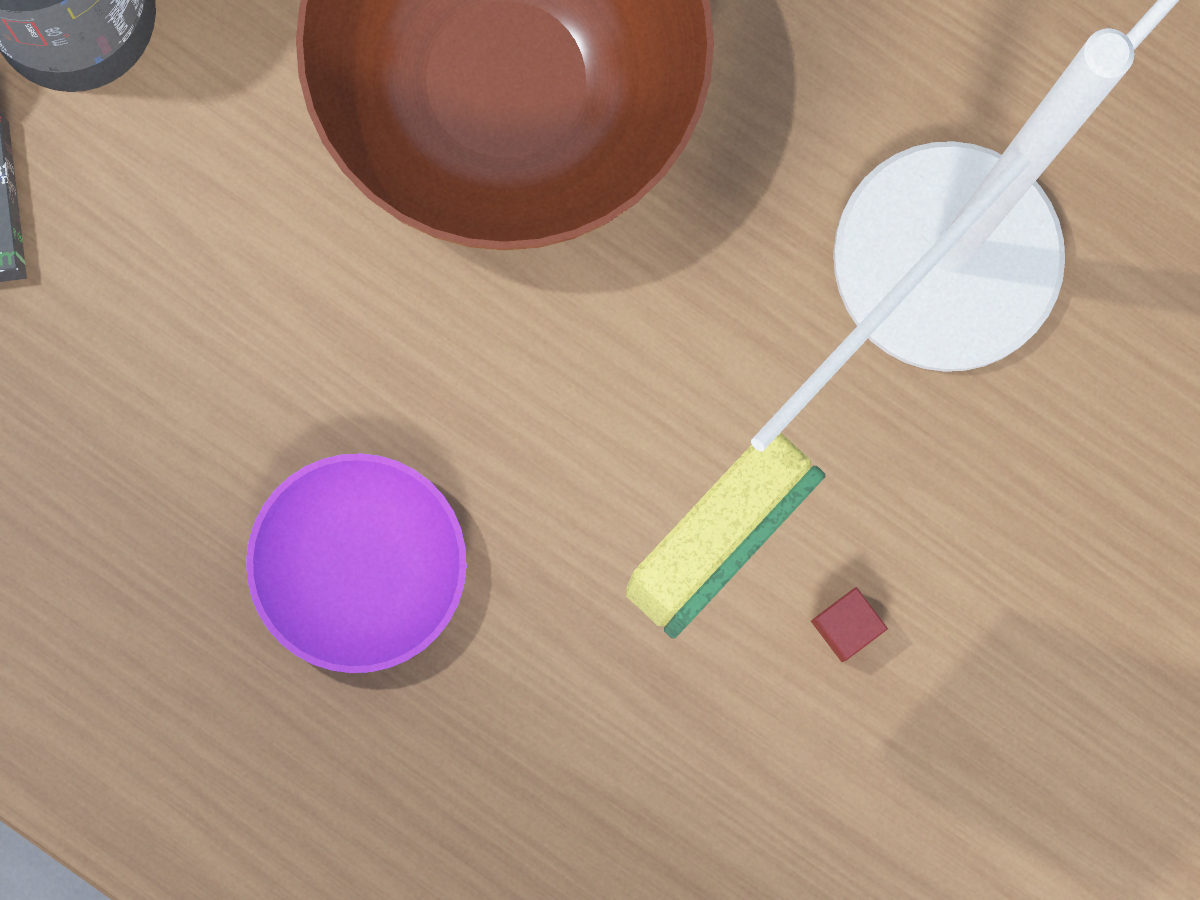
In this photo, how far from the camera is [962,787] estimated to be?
56.00 inches

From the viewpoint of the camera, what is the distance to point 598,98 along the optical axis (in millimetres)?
1446

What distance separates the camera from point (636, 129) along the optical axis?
1.430 m

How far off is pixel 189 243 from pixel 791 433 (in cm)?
28.7

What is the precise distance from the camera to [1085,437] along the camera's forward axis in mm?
1441

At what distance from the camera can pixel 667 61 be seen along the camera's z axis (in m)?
1.424

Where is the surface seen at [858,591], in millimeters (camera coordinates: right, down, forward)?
(115, 63, 1407)

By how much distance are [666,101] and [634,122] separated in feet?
0.068

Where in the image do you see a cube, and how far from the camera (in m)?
[849,624], 1.406 m

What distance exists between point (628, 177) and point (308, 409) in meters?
0.179

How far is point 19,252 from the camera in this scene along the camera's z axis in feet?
4.669

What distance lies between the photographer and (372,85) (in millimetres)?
1434

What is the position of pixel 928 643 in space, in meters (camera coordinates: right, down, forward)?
(0.148, 0.087, 1.429)

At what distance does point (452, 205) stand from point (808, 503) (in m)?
0.210

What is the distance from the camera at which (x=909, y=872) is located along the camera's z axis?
4.652 feet

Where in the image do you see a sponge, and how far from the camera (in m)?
(721, 533), 1.115 m
